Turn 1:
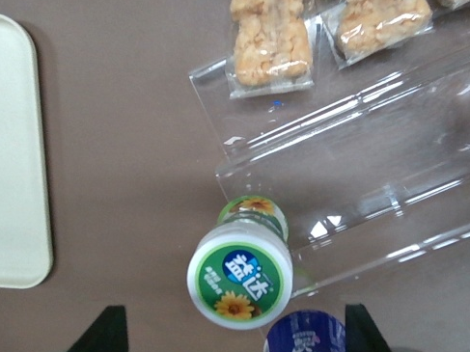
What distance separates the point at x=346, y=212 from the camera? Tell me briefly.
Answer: It's roughly 0.345 m from the lens.
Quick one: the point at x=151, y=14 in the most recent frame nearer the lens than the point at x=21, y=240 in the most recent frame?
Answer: yes
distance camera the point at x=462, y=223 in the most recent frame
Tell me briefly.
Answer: About 0.332 m.
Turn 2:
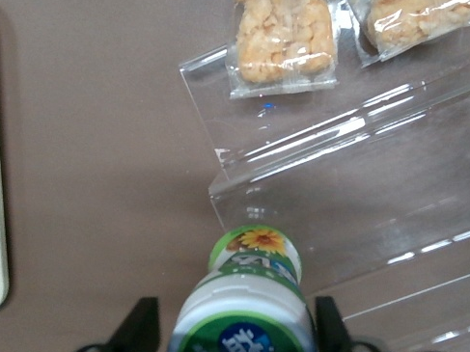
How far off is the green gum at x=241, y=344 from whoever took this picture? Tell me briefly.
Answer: The depth is 0.127 m.
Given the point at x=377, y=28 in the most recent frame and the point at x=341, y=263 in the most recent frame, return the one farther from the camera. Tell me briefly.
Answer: Looks like the point at x=341, y=263 in the most recent frame.
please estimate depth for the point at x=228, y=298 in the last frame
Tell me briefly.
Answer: Maybe 0.128 m.
